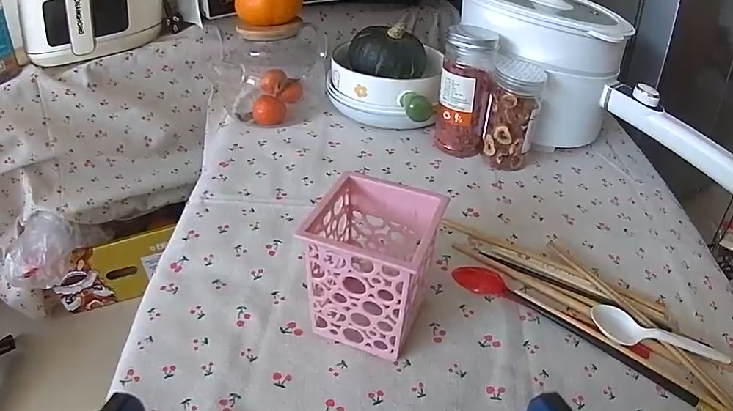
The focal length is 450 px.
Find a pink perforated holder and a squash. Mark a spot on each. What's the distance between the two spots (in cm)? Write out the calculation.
Pink perforated holder: at (363, 254), depth: about 25.4 cm
Squash: at (380, 52), depth: about 49.6 cm
Difference across the image: about 25.6 cm
Depth difference = 49.6 - 25.4 = 24.2 cm
Total distance = sqrt(difference across the image^2 + depth difference^2) = sqrt(25.6^2 + 24.2^2) = 35.2 cm
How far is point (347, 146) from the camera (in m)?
0.513
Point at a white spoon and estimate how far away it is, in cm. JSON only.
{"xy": [612, 320], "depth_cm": 31.9}
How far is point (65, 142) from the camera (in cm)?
57.1
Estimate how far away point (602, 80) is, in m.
0.428
